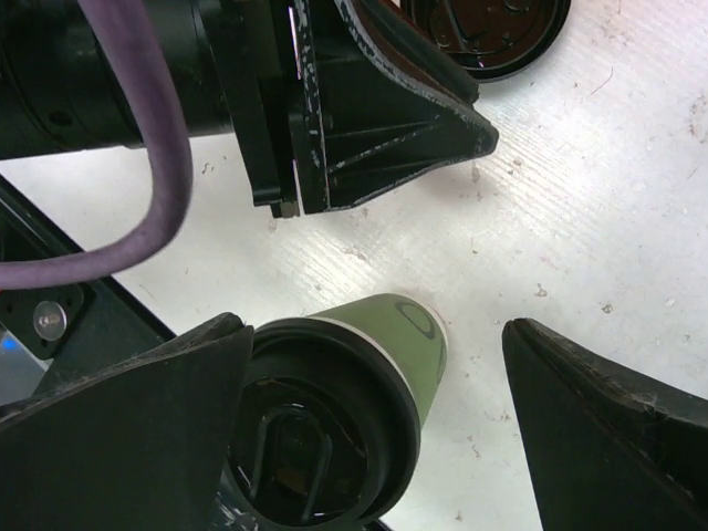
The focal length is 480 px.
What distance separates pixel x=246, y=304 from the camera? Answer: 13.0 inches
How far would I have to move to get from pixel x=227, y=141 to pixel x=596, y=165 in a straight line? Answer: 9.2 inches
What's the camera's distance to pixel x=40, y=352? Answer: 14.9 inches
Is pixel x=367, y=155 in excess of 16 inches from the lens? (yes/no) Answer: no
